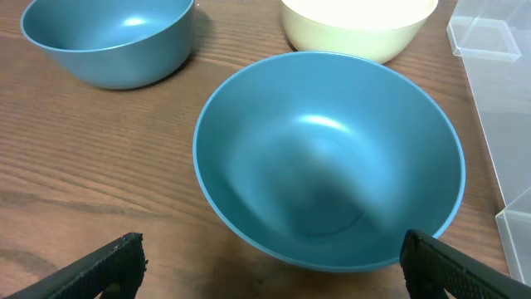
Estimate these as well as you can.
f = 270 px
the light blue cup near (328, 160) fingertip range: 14.7 centimetres
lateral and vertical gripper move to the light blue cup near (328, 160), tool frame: 5.3 centimetres right / 3.7 centimetres down
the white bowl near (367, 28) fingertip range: 22.0 centimetres
